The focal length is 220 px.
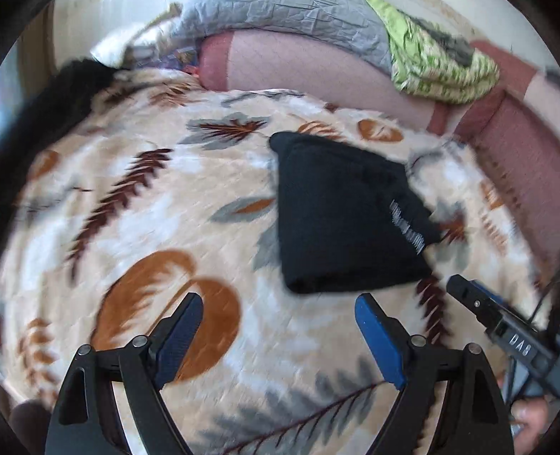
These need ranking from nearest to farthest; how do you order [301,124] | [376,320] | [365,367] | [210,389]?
1. [376,320]
2. [210,389]
3. [365,367]
4. [301,124]

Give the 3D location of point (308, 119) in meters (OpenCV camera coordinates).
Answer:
(0.054, -0.205, 0.376)

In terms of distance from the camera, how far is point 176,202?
0.719 feet

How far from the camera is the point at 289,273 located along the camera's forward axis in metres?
0.154

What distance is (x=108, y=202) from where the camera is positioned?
200 mm

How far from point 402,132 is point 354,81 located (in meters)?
0.187

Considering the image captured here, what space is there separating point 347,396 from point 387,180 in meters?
0.234

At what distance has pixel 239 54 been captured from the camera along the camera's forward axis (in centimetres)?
42.3

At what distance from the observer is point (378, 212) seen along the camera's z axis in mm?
195

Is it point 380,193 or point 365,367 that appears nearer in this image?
point 365,367

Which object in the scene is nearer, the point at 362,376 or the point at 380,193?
the point at 362,376

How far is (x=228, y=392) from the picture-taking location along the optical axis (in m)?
0.119

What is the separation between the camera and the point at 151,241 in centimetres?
18.6

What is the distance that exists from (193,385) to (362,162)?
28.1cm

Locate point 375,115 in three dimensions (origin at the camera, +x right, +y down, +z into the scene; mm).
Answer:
(258, -304, 497)

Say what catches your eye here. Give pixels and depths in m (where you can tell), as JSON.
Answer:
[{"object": "folded green patterned blanket", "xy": [436, 63]}, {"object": "leaf-patterned blanket", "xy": [173, 224], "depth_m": 0.203}, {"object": "black garment", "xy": [41, 113]}, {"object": "grey quilt", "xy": [287, 20]}, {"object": "black pants", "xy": [345, 217], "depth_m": 0.176}]

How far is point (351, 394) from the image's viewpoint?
0.126 metres

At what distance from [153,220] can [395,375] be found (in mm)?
233
